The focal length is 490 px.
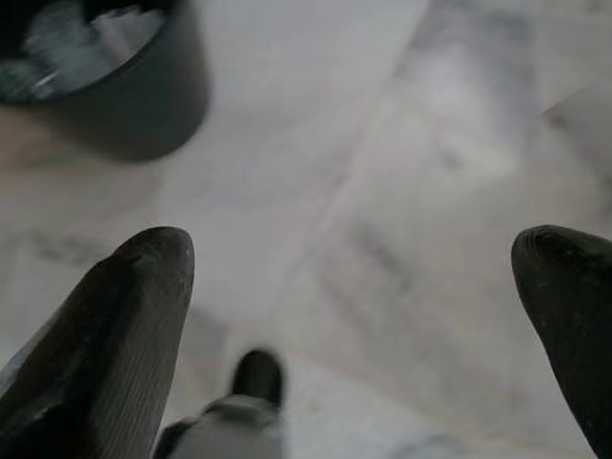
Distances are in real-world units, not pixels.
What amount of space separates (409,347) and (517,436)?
0.173 meters

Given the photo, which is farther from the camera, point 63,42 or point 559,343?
point 63,42

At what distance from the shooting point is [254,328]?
663 mm

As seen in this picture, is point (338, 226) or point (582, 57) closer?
point (338, 226)

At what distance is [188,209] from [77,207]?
19.5cm

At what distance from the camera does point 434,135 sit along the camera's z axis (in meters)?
0.712

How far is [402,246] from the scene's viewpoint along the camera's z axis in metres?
0.683

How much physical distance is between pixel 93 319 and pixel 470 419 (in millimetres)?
677

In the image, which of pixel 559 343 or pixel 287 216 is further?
pixel 287 216

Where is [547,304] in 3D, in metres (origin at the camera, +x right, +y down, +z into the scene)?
(0.044, 0.014, 0.092)

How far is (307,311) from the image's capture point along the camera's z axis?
2.188ft

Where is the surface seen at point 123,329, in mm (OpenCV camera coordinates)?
(-24, 13, 63)

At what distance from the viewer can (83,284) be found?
70 millimetres

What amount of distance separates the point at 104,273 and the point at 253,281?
23.86 inches

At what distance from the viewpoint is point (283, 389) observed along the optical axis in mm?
652

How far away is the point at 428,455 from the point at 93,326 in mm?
672

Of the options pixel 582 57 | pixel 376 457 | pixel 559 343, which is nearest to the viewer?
pixel 559 343

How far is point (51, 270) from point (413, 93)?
603 mm

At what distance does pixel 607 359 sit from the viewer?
0.245 ft

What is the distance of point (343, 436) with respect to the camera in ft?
2.120

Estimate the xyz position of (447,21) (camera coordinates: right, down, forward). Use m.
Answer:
(0.220, -0.326, 0.755)

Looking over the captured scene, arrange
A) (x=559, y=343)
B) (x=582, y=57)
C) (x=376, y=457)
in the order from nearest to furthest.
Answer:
1. (x=559, y=343)
2. (x=376, y=457)
3. (x=582, y=57)

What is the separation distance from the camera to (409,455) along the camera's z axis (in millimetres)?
645
